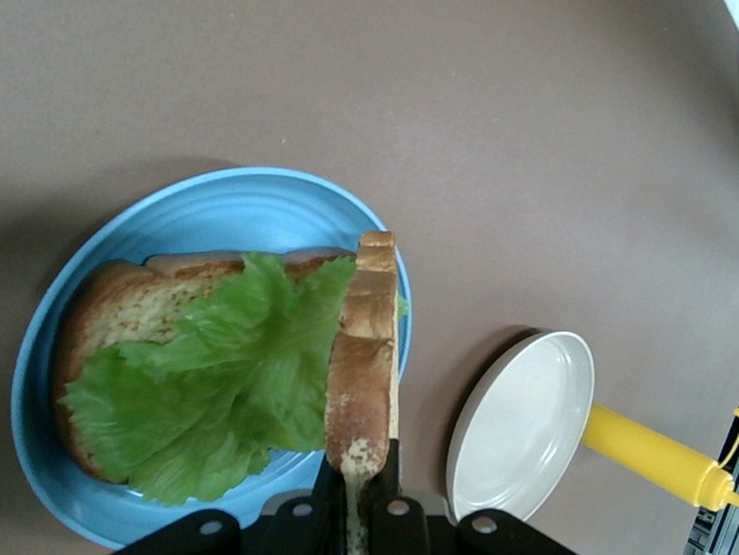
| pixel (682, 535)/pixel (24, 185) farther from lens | pixel (682, 535) |
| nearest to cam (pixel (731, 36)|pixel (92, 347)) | pixel (92, 347) |
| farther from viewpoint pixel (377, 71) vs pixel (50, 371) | pixel (377, 71) |
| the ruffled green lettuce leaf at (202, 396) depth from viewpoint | 233 mm |
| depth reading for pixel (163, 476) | 239 mm |
